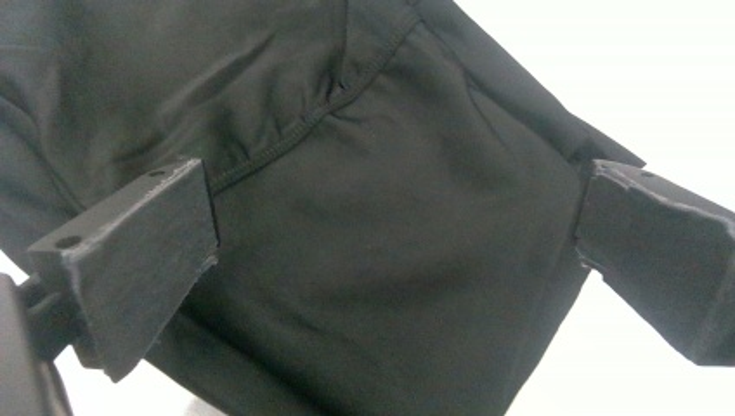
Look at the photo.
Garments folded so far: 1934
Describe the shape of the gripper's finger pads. Blocky, roughly rectangular
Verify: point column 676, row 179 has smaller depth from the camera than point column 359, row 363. no
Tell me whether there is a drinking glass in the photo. No, there isn't.
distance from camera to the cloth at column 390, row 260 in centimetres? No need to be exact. about 12 cm
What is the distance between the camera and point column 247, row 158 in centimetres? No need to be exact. about 13 cm
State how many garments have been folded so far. So far, 1934 garments have been folded.
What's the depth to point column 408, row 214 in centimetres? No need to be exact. about 14 cm
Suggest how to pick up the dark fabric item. Pinch a fold and lift gently
